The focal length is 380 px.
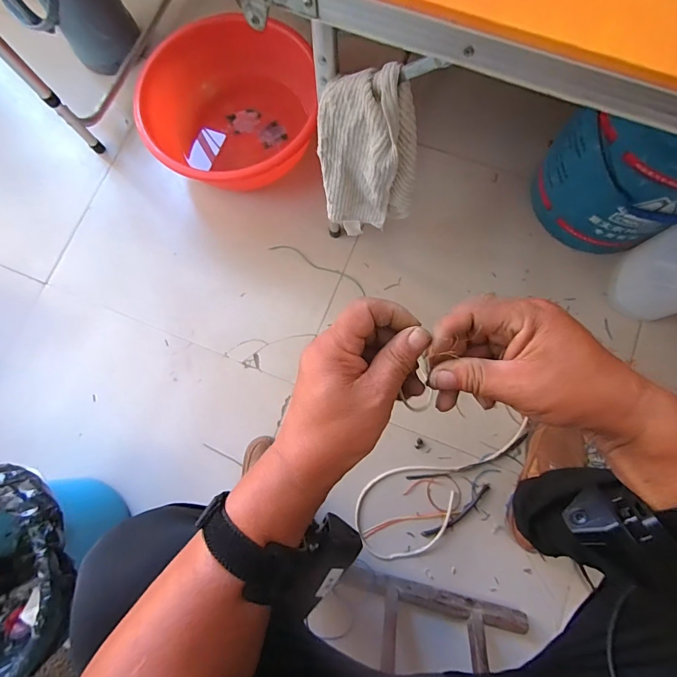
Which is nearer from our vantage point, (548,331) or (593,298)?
(548,331)

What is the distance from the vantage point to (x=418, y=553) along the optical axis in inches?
27.54

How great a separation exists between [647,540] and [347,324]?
8.87 inches

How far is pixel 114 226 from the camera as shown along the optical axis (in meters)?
0.83

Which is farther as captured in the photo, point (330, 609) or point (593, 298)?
point (593, 298)

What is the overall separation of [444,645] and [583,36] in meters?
0.84

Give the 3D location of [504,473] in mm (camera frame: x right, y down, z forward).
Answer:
(314, 255, 718)

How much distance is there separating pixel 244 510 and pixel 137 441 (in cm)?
63.5

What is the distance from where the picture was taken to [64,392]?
30.95 inches

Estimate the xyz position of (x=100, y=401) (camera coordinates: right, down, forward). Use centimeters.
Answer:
(-48.8, 12.9, 78.0)

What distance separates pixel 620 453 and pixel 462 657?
0.63m

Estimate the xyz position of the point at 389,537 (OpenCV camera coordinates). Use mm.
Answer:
(95, 368, 705)

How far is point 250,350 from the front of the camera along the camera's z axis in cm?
78.8

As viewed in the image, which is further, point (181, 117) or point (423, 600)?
point (181, 117)

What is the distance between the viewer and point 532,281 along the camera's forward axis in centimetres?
76.9

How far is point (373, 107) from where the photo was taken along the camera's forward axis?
15.46 inches

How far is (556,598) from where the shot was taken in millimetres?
663

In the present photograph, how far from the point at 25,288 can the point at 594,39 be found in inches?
40.26

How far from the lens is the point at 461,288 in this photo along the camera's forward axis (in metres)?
0.78

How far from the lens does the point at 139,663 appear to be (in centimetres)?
21.0

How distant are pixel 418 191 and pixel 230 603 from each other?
2.538ft

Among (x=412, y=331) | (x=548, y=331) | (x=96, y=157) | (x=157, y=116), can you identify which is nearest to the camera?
(x=548, y=331)

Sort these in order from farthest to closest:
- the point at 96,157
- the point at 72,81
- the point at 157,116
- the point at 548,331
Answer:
the point at 72,81 → the point at 96,157 → the point at 157,116 → the point at 548,331
